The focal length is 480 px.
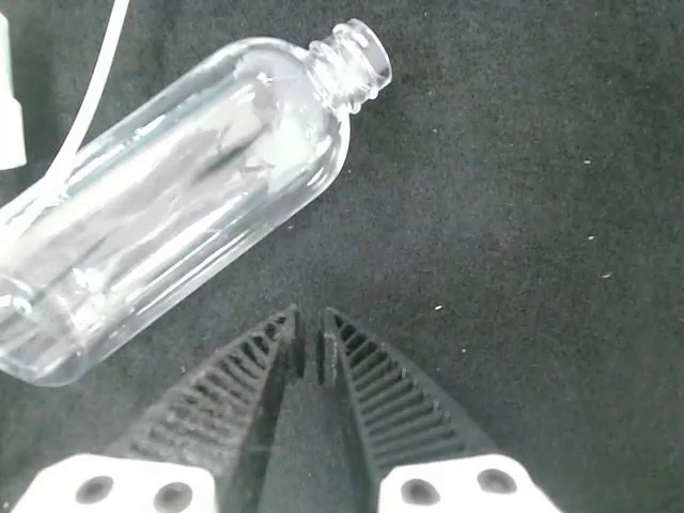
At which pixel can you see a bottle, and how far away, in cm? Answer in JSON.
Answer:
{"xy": [183, 204], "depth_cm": 11.8}

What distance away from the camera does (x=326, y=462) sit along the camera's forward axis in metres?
0.139

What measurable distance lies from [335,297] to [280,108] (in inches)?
2.11

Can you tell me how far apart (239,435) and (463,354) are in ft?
0.233

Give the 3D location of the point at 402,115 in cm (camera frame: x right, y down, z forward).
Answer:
(1.9, -3.9, 13.7)

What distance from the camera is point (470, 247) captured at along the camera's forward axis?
0.135 m

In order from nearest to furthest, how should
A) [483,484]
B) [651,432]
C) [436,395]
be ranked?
[483,484]
[436,395]
[651,432]

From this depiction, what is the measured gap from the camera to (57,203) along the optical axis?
11.4 centimetres

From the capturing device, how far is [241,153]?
0.387ft

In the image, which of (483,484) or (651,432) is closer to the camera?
(483,484)

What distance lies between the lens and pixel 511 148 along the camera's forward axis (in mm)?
135

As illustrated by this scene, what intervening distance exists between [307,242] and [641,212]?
92 millimetres

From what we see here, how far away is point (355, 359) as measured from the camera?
111mm

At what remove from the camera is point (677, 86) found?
0.438 feet

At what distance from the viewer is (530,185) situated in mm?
135

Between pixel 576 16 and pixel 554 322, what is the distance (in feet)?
0.281

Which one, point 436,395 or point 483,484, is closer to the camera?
point 483,484

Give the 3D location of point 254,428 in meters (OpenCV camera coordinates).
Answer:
(-0.016, 0.034, 0.094)
